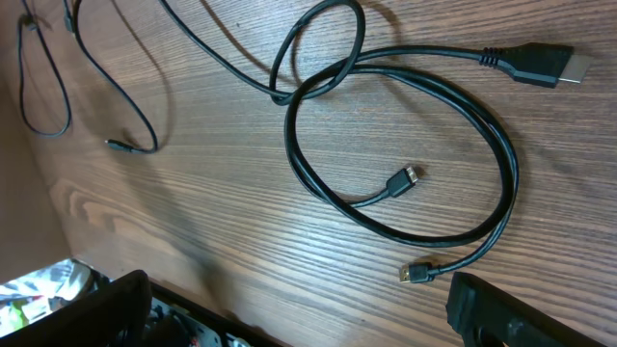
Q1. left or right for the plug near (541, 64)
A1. right

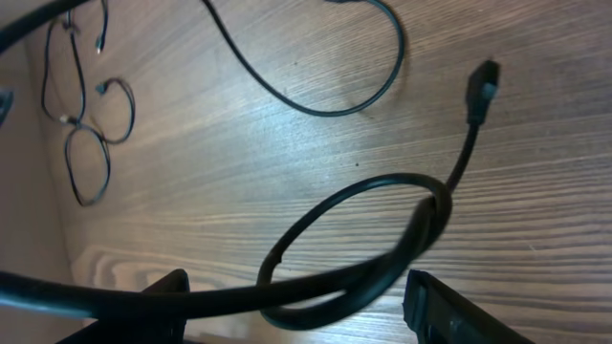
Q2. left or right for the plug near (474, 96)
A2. right

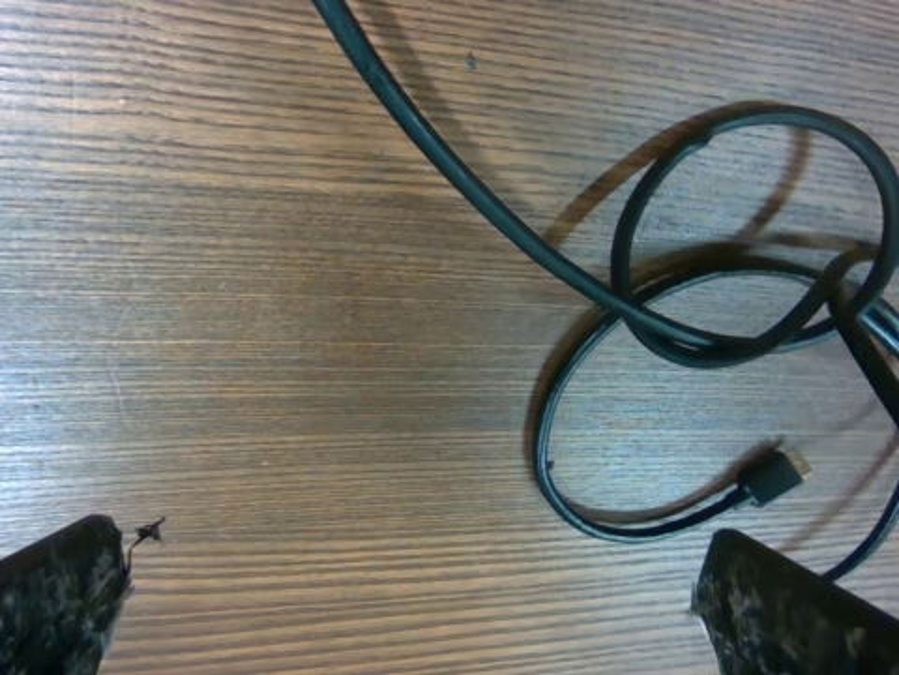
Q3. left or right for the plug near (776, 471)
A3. right

